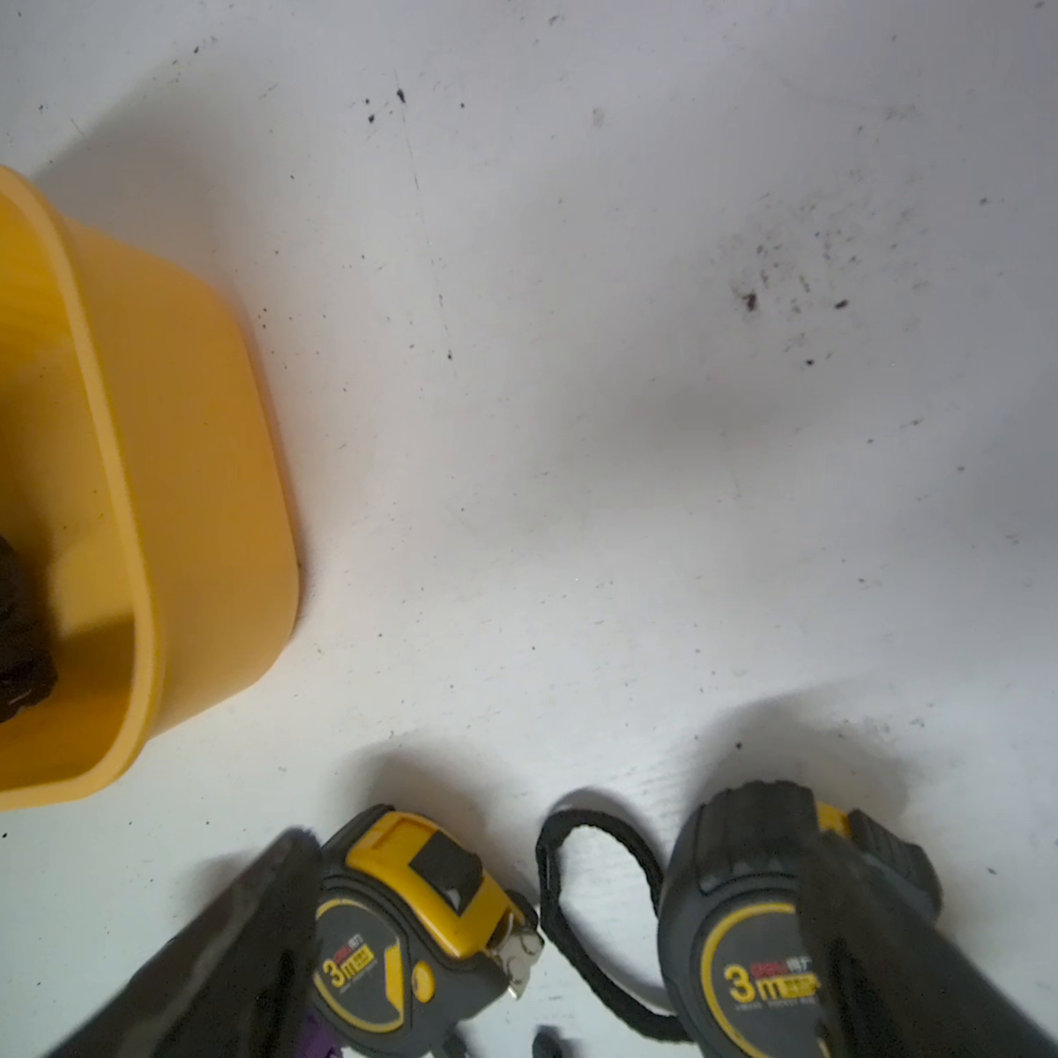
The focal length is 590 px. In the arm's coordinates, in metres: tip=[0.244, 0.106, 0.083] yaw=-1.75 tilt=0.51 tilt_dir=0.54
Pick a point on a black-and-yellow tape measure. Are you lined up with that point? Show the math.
Black-and-yellow tape measure: at (428, 938)
Going straight down, the gripper lands at: (646, 692)
Gap right in the picture ≈ -0.051 m
Gap up in the picture ≈ -0.059 m
Picture right, in the arm's axes = (cos(yaw), sin(yaw)) = (cos(-1.75), sin(-1.75)) = (-0.178, -0.984)
Picture up, in the arm's axes = (-sin(yaw), cos(yaw)) = (0.984, -0.178)
Move = gap right · picture right + gap up · picture up = -0.051 · (-0.178, -0.984) + (-0.059) · (0.984, -0.178) = (-0.049, 0.061) m
New position = tip + move = (0.244, 0.106) + (-0.049, 0.061) = (0.195, 0.167) m
Length of the move = √((-0.049)² + 0.061²) = 0.078 m
Lined up (within 0.02 m)? 0.078 ≥ 0.02, so no
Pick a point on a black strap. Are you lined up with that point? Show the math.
Black strap: at (651, 1023)
Going straight down, the gripper lands at: (646, 692)
Gap right in the picture ≈ 0.004 m
Gap up in the picture ≈ -0.093 m
Picture right, in the arm's axes = (cos(yaw), sin(yaw)) = (cos(-1.75), sin(-1.75)) = (-0.178, -0.984)
Picture up, in the arm's axes = (-sin(yaw), cos(yaw)) = (0.984, -0.178)
Move = gap right · picture right + gap up · picture up = 0.004 · (-0.178, -0.984) + (-0.093) · (0.984, -0.178) = (-0.092, 0.013) m
New position = tip + move = (0.244, 0.106) + (-0.092, 0.013) = (0.152, 0.119) m
Length of the move = √((-0.092)² + 0.013²) = 0.093 m
Lined up (within 0.02 m)? 0.093 ≥ 0.02, so no
